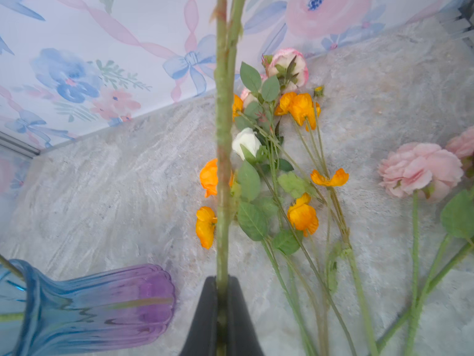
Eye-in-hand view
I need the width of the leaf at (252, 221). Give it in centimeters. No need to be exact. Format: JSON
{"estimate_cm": 4}
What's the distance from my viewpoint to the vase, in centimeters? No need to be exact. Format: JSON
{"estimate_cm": 24}
